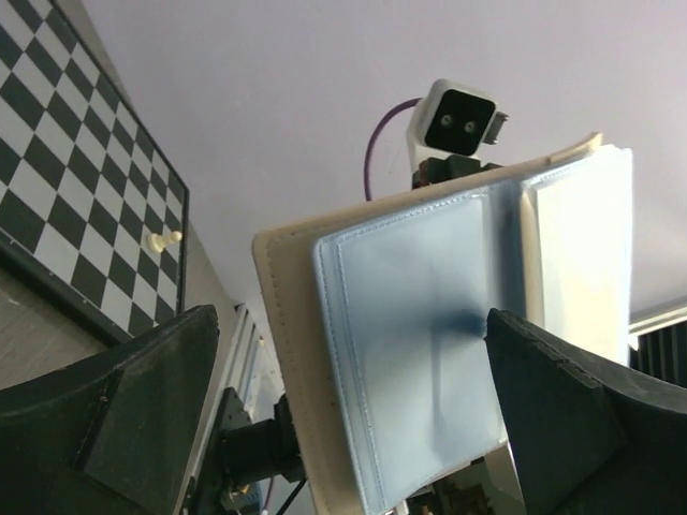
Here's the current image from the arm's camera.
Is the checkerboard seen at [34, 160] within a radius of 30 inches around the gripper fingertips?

yes

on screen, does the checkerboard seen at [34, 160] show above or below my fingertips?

above

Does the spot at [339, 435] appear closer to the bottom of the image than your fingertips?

yes

